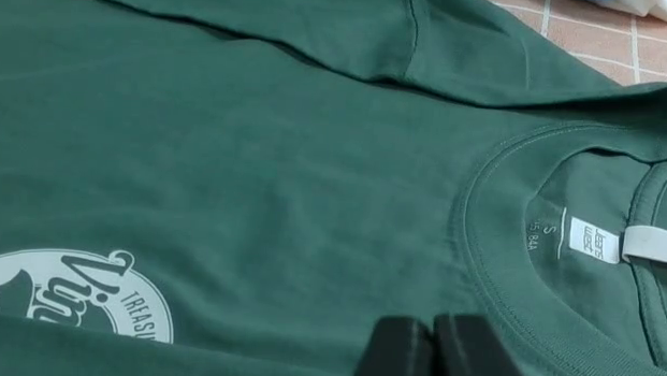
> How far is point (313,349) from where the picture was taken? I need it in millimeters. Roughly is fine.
305 mm
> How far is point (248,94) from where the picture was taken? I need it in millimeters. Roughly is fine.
416 mm
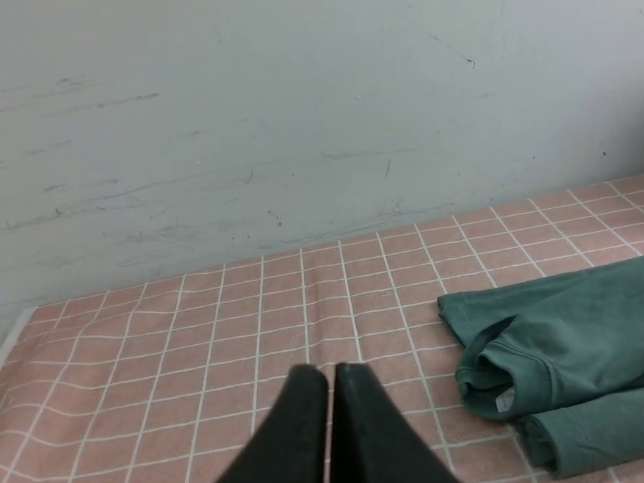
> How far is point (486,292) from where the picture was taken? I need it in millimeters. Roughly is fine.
626 mm
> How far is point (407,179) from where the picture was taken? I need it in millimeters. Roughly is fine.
794 mm
